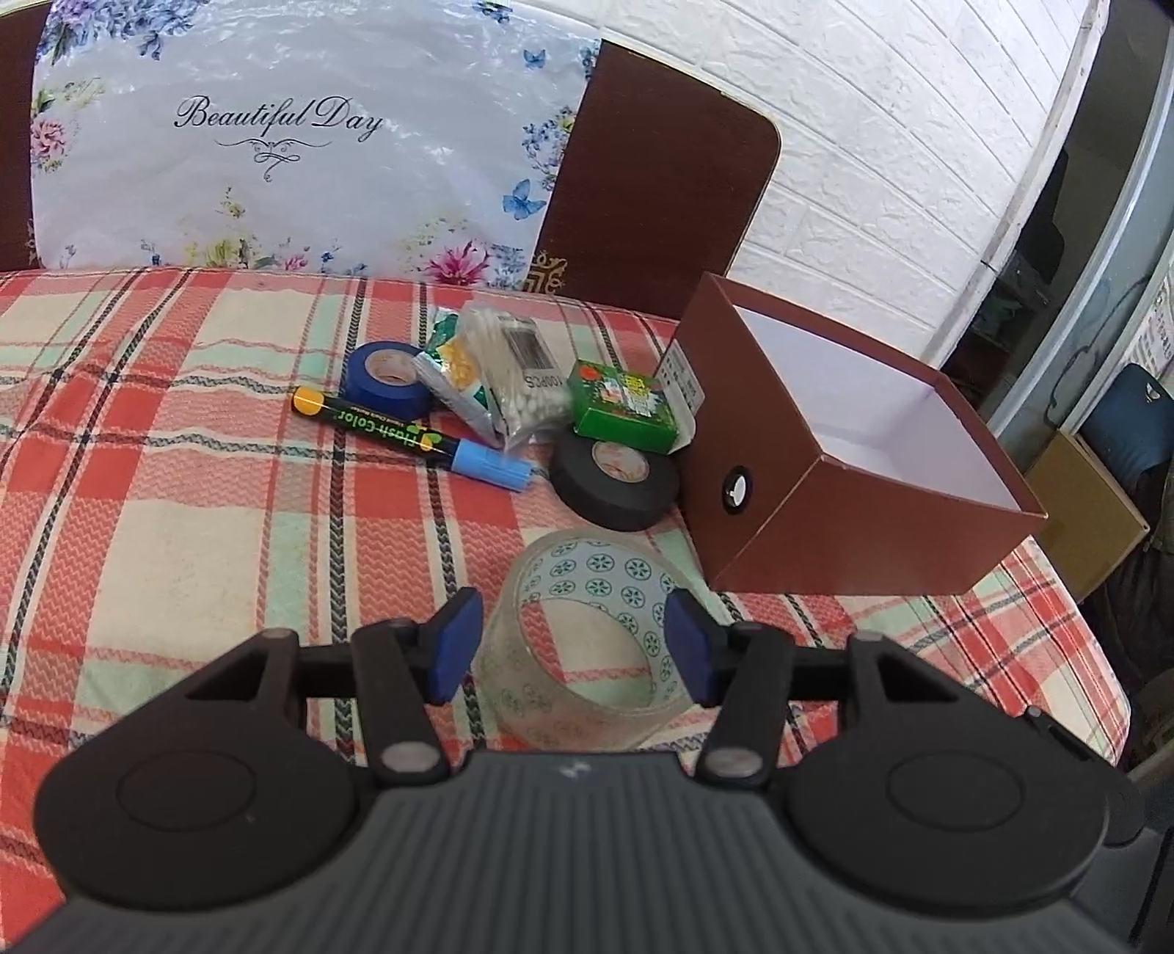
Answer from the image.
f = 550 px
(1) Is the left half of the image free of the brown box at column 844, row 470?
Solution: Yes.
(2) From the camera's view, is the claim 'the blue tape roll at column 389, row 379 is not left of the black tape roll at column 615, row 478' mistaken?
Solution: Yes.
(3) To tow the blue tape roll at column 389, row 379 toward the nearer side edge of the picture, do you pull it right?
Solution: No.
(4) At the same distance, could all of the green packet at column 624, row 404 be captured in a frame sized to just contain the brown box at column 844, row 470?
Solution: Yes.
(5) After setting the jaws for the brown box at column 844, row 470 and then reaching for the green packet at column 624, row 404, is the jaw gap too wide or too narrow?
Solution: Too wide.
